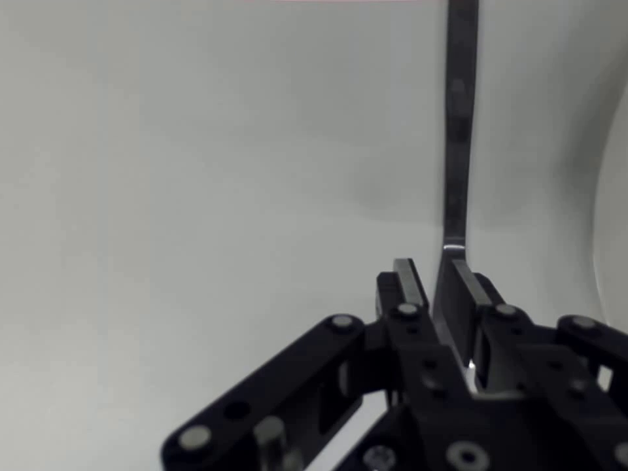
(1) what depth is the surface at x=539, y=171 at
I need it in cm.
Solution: 17.7 centimetres
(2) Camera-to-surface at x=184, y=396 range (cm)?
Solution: 22.2 centimetres
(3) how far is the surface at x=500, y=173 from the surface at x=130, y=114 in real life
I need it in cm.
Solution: 15.5 centimetres
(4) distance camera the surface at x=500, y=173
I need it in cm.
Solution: 17.9 centimetres
